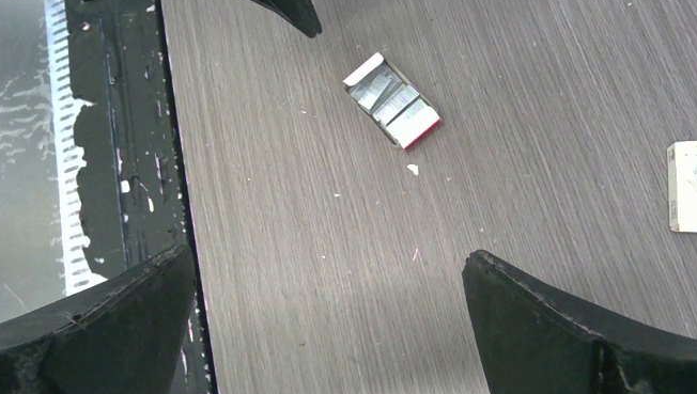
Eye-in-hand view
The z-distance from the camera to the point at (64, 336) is 7.8 cm.
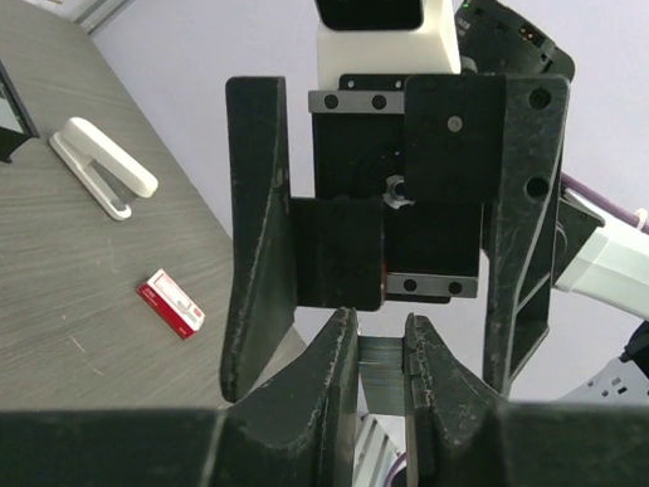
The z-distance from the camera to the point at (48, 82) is 65.6 cm.
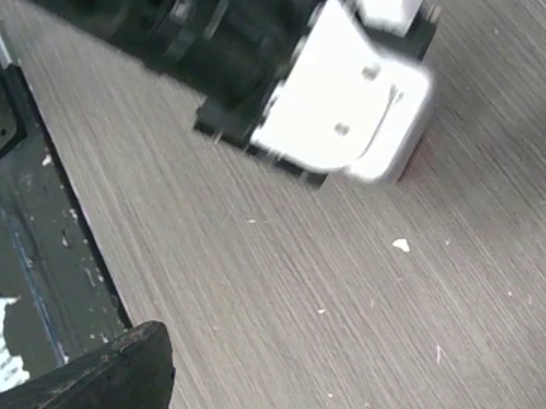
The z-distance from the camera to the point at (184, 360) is 43.2 cm.
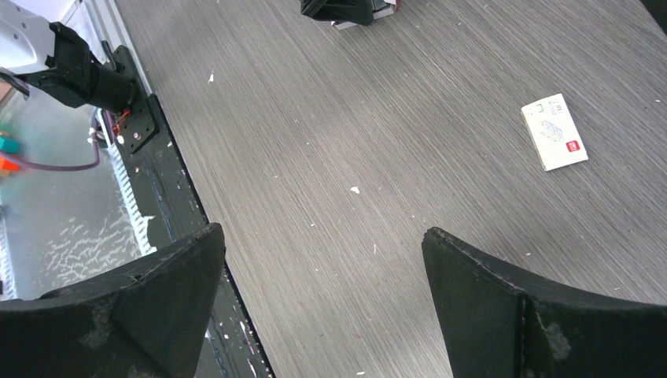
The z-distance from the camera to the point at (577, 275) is 27.1 cm.
